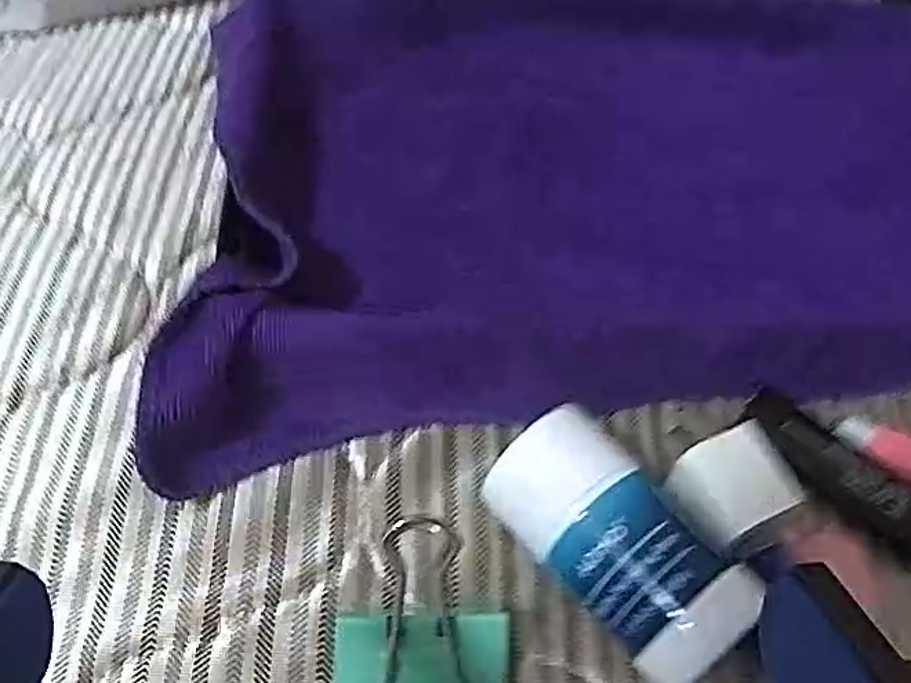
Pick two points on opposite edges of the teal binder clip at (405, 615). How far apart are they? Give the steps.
Physical size ≈ 4.1 cm
Endpoints: (338, 615), (507, 615)
Apparent size = 507 − 338 = 169 px
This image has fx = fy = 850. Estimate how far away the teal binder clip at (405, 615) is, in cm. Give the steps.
Depth = focal length × physical size ÷ apparent size = 850 × 4.1 ÷ 169 = 20.6 cm
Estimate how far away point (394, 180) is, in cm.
31.4
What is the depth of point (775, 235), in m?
0.298
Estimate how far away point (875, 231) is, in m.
0.302
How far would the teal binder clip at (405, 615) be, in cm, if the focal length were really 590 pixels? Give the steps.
Depth = focal length × physical size ÷ apparent size = 590 × 4.1 ÷ 169 = 14.3 cm
